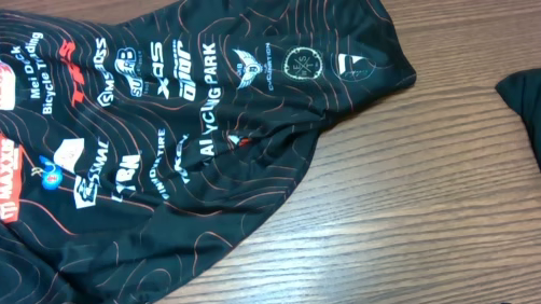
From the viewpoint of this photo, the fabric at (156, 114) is 35.1cm away.
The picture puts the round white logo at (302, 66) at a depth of 36.3cm.
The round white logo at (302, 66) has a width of 4.0cm.
